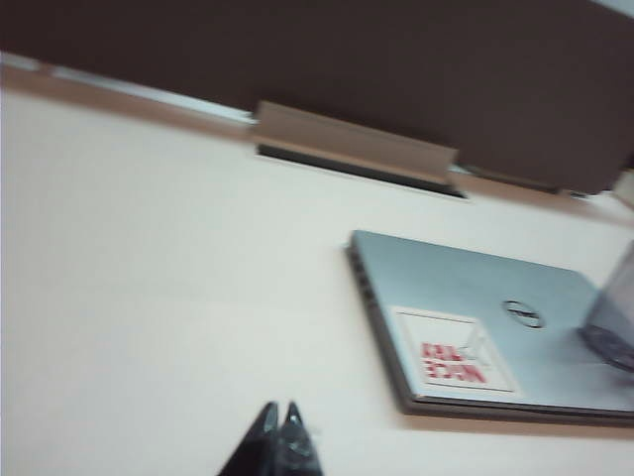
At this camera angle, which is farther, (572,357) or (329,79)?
(329,79)

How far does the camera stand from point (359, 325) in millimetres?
389

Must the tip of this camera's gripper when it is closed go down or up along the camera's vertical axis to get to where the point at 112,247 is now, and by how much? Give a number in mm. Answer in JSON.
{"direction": "up", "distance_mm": 31}

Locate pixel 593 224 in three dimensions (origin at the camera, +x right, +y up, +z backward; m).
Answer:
(0.518, 0.028, -0.873)

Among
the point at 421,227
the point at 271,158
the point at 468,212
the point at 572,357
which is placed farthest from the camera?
the point at 468,212

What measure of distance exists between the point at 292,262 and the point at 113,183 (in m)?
0.203

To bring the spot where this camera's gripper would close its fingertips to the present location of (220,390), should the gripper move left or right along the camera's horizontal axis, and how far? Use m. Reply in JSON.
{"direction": "left", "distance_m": 0.058}

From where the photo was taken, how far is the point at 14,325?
28.4 centimetres

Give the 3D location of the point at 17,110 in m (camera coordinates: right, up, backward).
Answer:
(-0.368, 0.154, -0.539)

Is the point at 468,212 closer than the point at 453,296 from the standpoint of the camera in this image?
No

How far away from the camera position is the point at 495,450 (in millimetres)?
316

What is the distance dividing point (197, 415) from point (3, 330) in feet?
0.434

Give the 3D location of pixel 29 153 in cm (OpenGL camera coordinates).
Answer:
(-30.5, 8.8, -46.5)

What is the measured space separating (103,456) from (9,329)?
110 millimetres

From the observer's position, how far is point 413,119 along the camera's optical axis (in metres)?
0.797

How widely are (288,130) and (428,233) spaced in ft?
0.960

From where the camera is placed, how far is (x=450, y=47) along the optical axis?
729 millimetres

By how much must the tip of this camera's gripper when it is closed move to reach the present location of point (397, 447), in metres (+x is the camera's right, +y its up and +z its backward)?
(0.056, -0.097, -0.199)

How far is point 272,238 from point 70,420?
25.8cm

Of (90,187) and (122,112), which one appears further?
(122,112)

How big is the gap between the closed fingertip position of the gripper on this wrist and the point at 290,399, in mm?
218

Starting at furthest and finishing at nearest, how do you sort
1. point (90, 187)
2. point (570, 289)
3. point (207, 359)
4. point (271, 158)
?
point (271, 158), point (570, 289), point (90, 187), point (207, 359)

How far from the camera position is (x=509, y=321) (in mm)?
428

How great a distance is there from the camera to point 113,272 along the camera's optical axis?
35.3cm

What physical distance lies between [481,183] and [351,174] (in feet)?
1.031

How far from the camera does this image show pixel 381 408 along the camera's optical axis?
318 millimetres

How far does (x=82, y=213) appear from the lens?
1.328 feet
